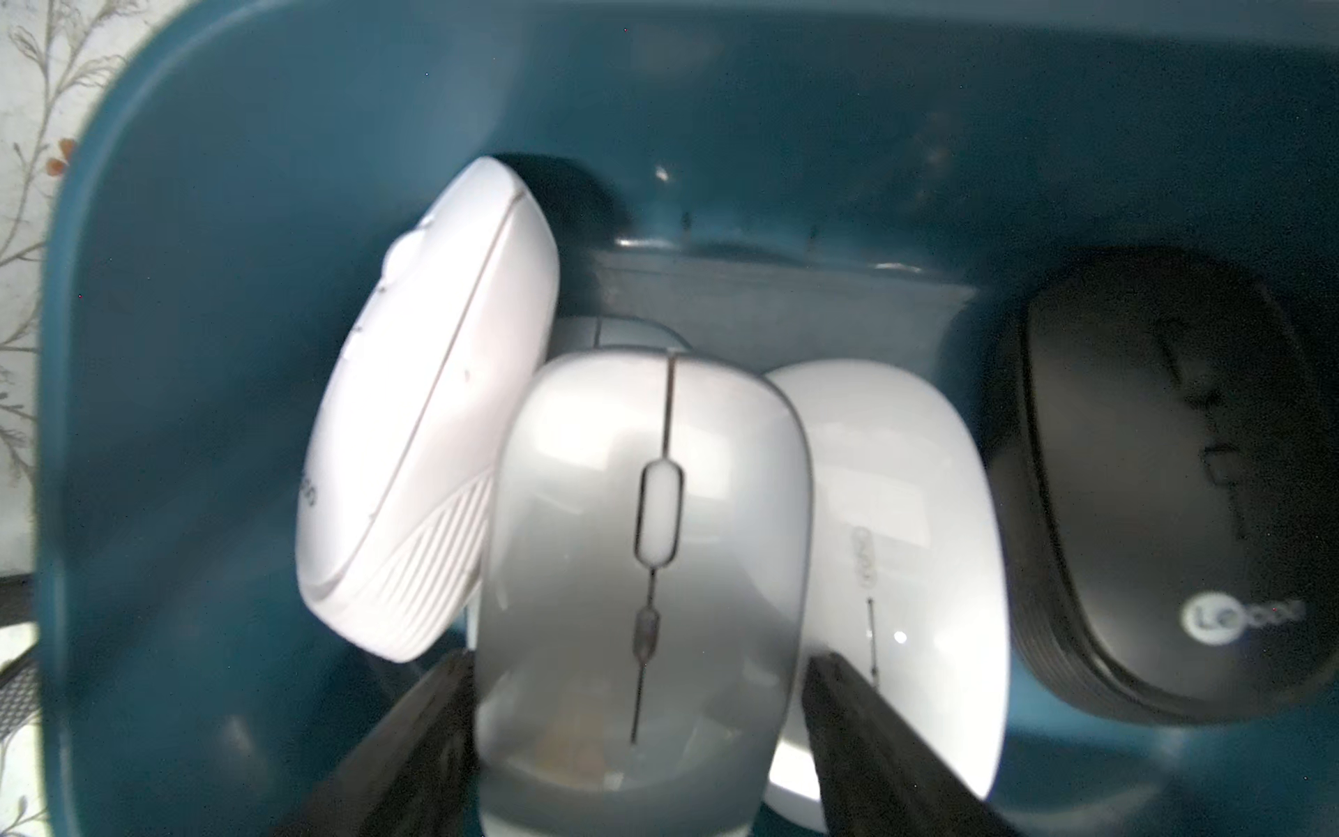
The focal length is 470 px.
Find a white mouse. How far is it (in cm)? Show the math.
Position in the image: (448, 338)
Opposite edges: (331, 375), (505, 428)
Size in the image = √((505 - 331)² + (428 - 375)²) = 182 px
Actual size ≈ 3.1 cm
Depth = focal length × actual size / size in the image = 470 × 3.1 / 182 = 8.0 cm
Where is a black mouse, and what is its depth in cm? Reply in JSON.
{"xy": [1160, 443], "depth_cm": 10.0}
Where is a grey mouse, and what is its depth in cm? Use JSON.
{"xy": [648, 553], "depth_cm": 8.7}
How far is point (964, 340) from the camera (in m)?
0.122
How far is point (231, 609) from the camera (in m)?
0.092
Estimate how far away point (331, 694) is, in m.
0.113
